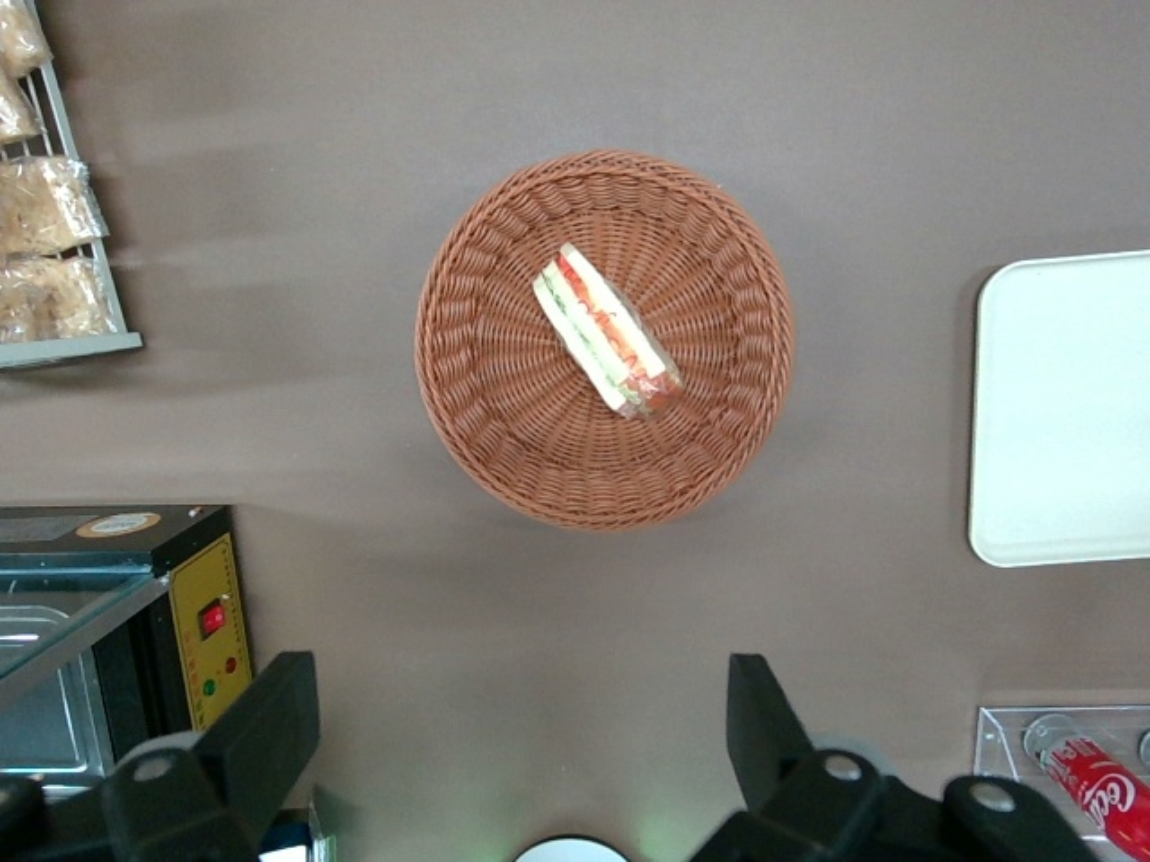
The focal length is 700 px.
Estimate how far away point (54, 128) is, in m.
0.57
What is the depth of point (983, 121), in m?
0.55
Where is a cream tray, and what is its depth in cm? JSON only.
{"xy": [1062, 408], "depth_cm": 59.0}
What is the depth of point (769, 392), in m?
0.54
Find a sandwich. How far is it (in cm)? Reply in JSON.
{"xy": [608, 334], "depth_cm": 49.2}
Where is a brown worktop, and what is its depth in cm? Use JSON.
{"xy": [541, 72], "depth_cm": 55.0}
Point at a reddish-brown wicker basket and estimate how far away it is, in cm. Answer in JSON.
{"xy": [471, 401], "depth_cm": 58.6}
